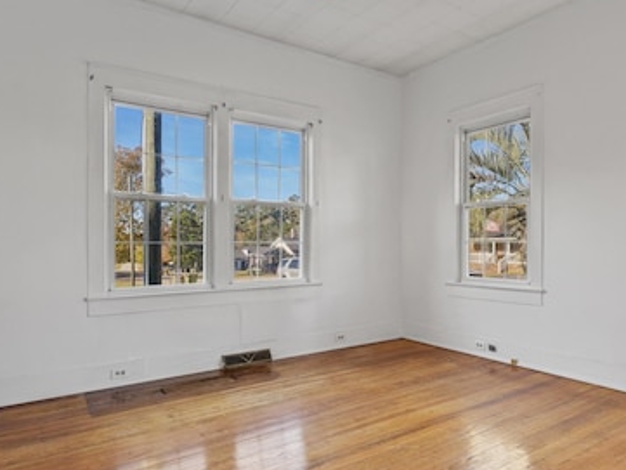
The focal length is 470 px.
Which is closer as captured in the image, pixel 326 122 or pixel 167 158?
pixel 167 158

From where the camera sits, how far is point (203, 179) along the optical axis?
4372mm

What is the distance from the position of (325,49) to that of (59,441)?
13.1ft

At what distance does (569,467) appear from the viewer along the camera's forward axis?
7.30 feet

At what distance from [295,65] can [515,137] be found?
2285 mm

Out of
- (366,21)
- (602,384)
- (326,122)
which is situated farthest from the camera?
(326,122)

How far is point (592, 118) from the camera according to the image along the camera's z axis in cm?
355

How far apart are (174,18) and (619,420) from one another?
4554 mm

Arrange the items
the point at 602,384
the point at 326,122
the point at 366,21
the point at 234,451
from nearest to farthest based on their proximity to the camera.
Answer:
the point at 234,451
the point at 602,384
the point at 366,21
the point at 326,122

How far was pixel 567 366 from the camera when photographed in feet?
12.0

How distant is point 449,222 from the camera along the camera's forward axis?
488 centimetres

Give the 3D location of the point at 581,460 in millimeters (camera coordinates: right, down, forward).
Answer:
(1412, 1181, 2288)

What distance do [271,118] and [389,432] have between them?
3.14m

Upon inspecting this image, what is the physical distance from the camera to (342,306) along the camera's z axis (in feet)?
16.6

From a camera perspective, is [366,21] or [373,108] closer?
[366,21]

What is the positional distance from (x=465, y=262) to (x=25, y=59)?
4.11 meters

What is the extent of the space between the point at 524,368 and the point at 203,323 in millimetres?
2876

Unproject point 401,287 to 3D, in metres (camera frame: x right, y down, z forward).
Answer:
(1.07, 0.62, 5.46)

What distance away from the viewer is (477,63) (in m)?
4.54

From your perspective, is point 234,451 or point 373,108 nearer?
point 234,451

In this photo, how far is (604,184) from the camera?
11.4ft

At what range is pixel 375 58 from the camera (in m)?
5.01

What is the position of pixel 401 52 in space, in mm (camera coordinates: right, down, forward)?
(946, -1891, 4855)
